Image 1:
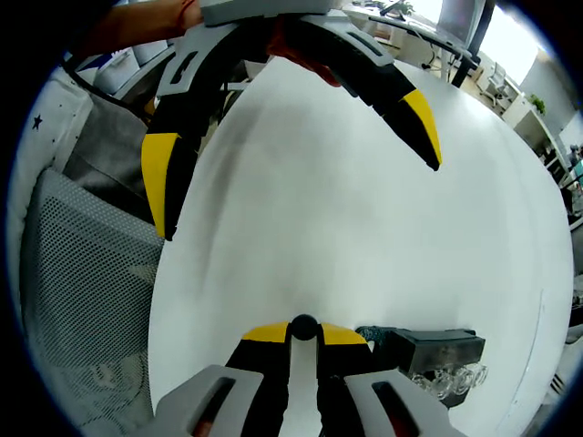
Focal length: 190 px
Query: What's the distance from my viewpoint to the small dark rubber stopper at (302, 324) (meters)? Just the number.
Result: 0.117
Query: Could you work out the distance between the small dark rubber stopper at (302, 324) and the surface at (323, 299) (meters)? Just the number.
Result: 0.029
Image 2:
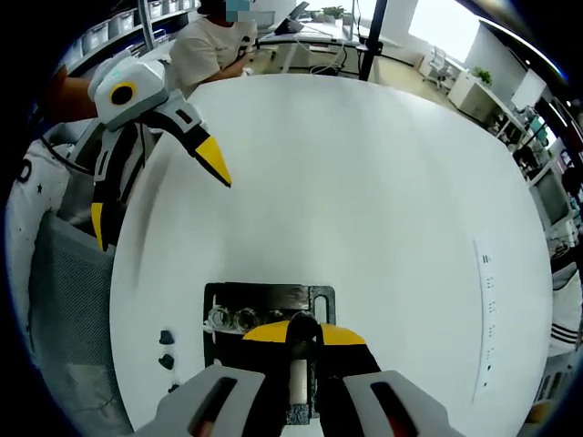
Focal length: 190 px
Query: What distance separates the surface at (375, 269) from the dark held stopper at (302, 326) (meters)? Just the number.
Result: 0.125
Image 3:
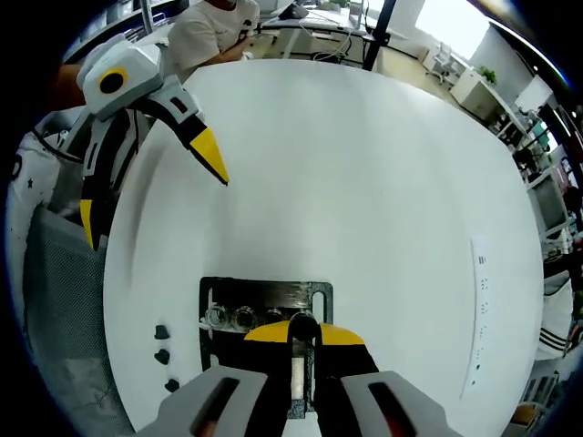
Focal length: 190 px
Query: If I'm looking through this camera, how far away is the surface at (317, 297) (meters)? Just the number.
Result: 0.190
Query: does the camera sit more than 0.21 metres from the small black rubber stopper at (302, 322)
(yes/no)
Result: no
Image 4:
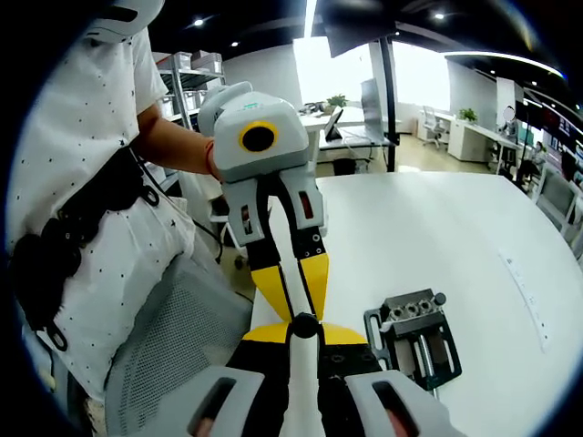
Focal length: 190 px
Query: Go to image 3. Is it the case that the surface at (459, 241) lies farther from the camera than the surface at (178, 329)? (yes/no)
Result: yes
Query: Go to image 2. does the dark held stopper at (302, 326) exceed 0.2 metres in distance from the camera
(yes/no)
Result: no
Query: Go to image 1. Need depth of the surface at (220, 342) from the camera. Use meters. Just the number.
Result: 0.129
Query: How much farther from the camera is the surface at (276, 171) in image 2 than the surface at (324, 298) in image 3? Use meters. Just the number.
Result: 0.063
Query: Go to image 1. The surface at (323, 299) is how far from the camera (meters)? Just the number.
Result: 0.139
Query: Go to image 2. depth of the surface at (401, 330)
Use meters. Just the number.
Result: 0.180
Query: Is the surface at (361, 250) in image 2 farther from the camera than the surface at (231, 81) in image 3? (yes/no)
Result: no
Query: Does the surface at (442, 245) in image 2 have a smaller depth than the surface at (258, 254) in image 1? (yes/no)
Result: no
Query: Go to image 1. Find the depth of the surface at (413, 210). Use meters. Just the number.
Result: 0.157
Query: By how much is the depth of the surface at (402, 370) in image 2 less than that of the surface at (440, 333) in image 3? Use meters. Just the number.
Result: 0.025
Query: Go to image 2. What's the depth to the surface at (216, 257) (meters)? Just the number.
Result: 0.205
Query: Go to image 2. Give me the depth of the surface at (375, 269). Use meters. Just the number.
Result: 0.207
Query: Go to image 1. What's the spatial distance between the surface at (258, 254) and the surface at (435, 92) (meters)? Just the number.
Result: 0.415
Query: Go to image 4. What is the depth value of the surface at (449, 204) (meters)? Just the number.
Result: 0.455
